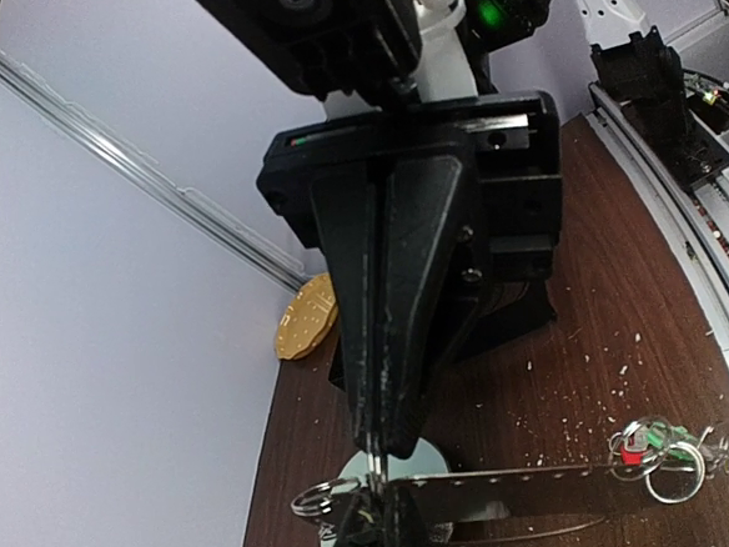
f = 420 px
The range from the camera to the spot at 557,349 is 38cm.
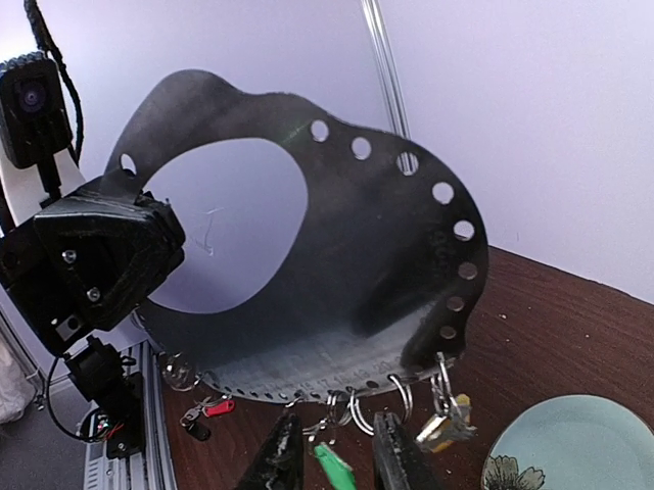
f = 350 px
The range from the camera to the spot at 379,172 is 7cm.
